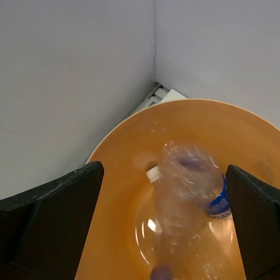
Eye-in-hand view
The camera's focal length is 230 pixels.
Can you tell which is nearer the fingertips, the bin at <120, 175> or the blue label at <187, 187>? -> The bin.
